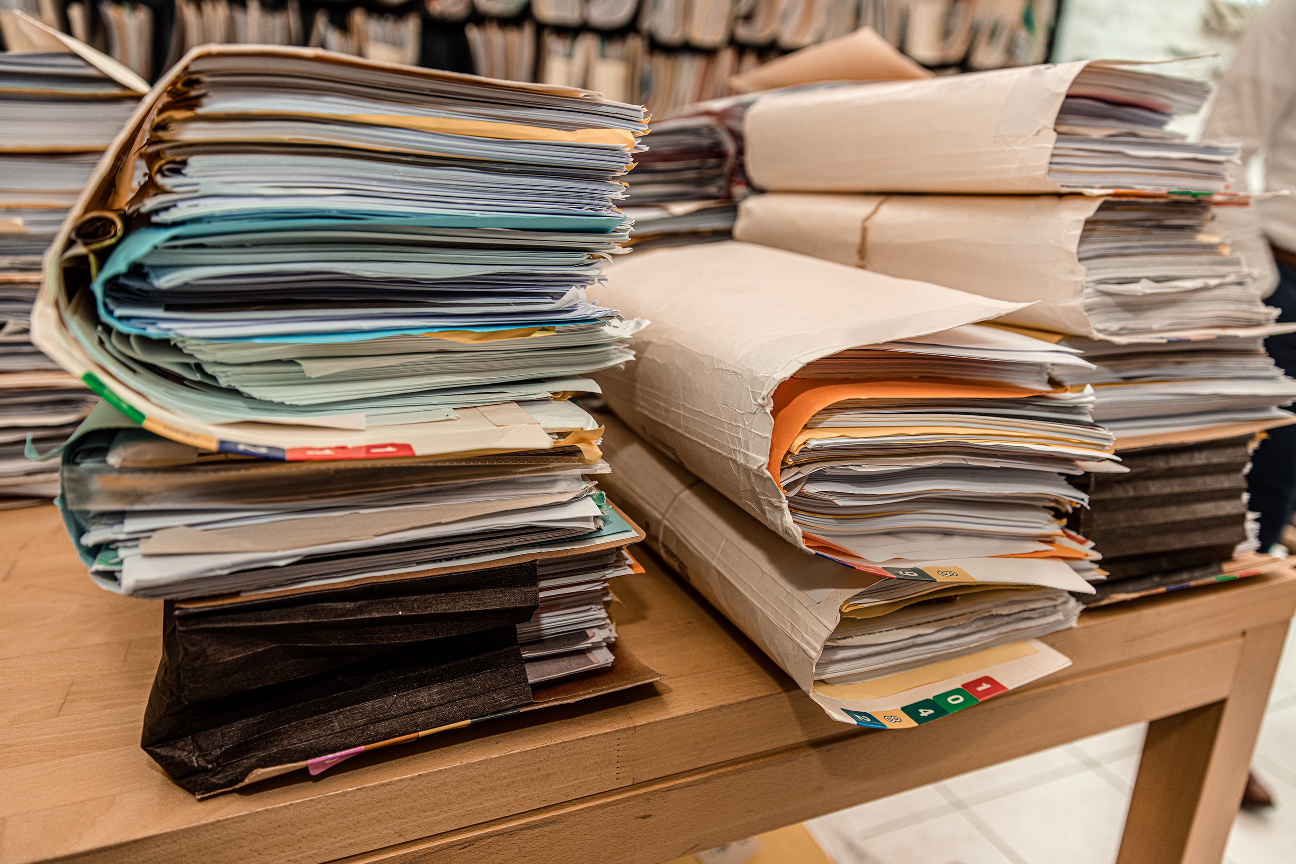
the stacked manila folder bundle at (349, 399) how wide 0.228 metres
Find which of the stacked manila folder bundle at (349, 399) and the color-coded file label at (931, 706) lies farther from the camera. the color-coded file label
